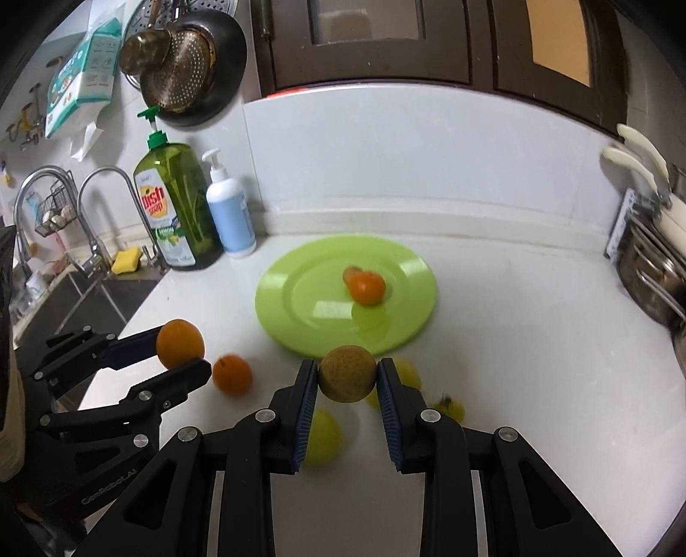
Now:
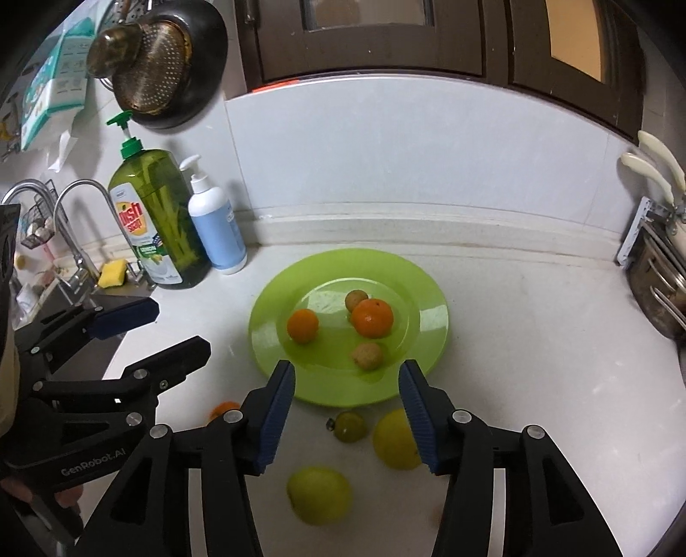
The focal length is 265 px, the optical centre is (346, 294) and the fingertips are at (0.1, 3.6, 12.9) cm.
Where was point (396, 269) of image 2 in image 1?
[391, 256]
